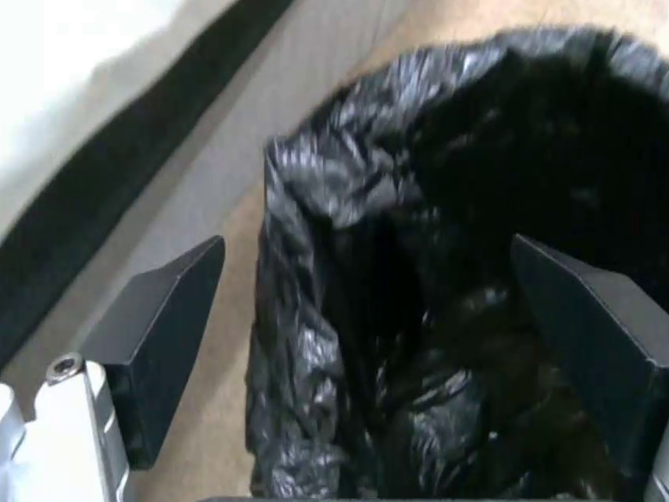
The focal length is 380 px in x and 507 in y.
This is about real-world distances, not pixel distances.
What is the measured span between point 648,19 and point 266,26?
0.60 m

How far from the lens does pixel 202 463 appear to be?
378 mm

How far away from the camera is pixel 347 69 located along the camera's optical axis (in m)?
0.54

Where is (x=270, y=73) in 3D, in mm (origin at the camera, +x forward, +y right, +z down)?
(403, -67, -141)

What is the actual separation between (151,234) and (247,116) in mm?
133

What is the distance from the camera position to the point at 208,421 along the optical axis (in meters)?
0.39

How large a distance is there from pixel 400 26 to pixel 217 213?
36.6cm

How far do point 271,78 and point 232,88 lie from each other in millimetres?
58

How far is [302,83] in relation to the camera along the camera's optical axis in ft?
1.51

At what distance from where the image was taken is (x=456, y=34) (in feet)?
1.92

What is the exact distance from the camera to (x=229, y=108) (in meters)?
0.37

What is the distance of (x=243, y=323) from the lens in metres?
0.43

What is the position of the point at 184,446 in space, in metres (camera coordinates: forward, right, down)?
(0.385, -0.152, 0.148)

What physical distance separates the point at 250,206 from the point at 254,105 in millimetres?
104

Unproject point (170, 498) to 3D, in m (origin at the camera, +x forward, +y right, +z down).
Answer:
(0.370, -0.159, 0.180)

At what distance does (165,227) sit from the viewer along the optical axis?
14.97 inches

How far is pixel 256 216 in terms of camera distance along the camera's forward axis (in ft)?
1.56
